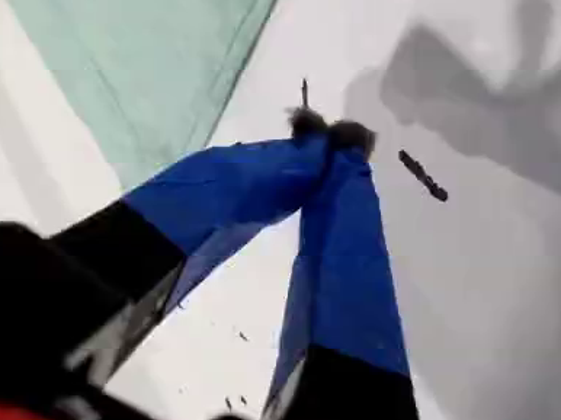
The spot at pixel <221, 85> vs the spot at pixel <429, 240>, which is nearer the lens?
Answer: the spot at pixel <429, 240>
Which one is more in the foreground, the spot at pixel <144, 150> or the spot at pixel <340, 37>?
Answer: the spot at pixel <340, 37>
What's the as-the-crow-flies distance from the spot at pixel <221, 85> to the spot at pixel <144, 150>? Round it.
Answer: approximately 5 cm
How far does the camera sit from the spot at pixel <494, 298>? Round it.
Answer: approximately 14 cm
For this image, determine the depth of the spot at pixel <519, 111>. Round it.
Answer: approximately 13 cm
Judging from the image, how far is the spot at pixel <340, 37> from the spot at pixel <494, 298>? Round it.
Answer: approximately 7 cm
